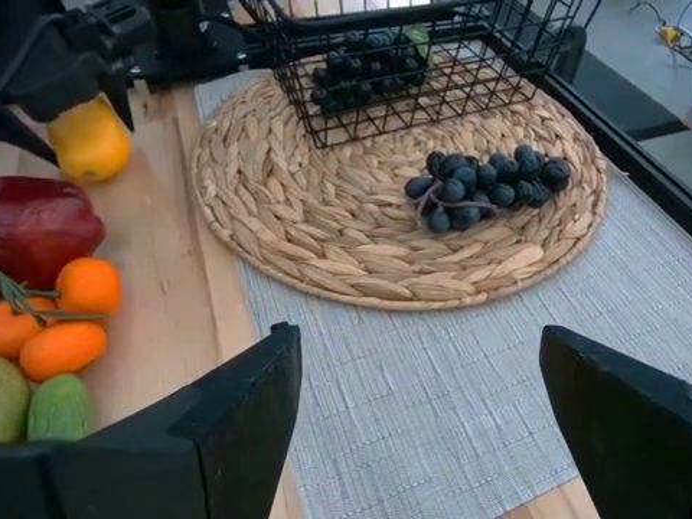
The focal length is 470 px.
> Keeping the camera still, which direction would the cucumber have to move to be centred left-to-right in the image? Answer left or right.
Right
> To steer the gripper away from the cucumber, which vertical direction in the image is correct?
Up
